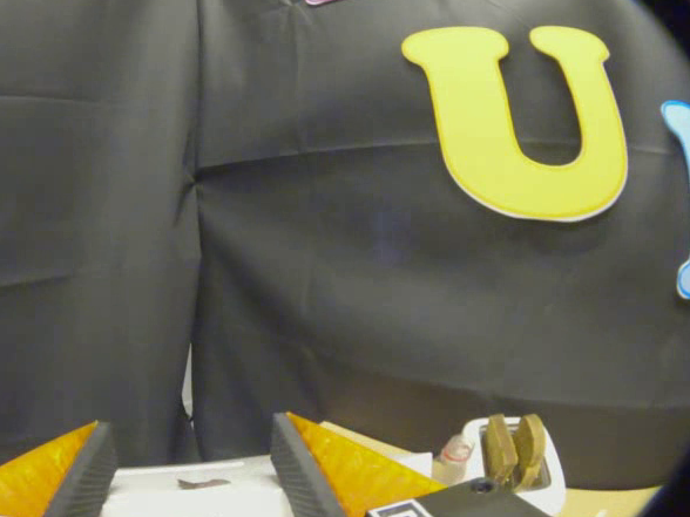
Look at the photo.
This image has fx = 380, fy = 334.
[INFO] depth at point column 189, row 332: 64.9 cm
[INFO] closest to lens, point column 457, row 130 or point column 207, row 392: point column 457, row 130
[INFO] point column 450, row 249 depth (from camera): 49.4 cm
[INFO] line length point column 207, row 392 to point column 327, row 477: 72.2 cm
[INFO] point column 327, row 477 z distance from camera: 10.7 cm
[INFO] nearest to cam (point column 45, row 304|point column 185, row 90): point column 45, row 304
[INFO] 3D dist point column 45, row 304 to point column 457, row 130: 66.5 cm
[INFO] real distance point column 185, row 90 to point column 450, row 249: 56.2 cm
